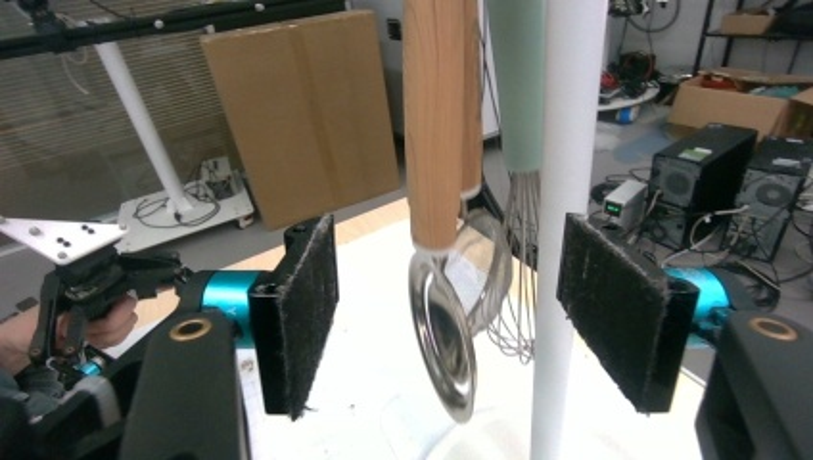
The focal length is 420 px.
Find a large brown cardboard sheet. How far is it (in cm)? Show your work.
Pixel: (298, 73)
Edge pixels: (232, 134), (386, 105)
Size in the image = √((386 − 232)² + (134 − 105)²) = 157 px
Real size ≈ 72.4 cm
Depth = focal length × real size ÷ size in the image = 420 × 72.4 ÷ 157 = 193.7 cm
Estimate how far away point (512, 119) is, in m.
0.199
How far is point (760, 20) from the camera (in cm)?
218.6
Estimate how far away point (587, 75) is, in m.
0.143
